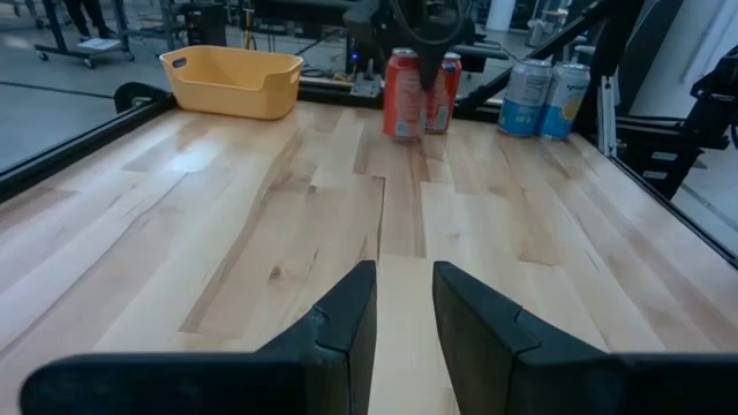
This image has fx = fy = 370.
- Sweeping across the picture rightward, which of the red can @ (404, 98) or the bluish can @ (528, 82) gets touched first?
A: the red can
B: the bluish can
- A: the red can
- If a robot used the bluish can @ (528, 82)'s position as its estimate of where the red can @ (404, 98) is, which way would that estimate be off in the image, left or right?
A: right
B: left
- A: right
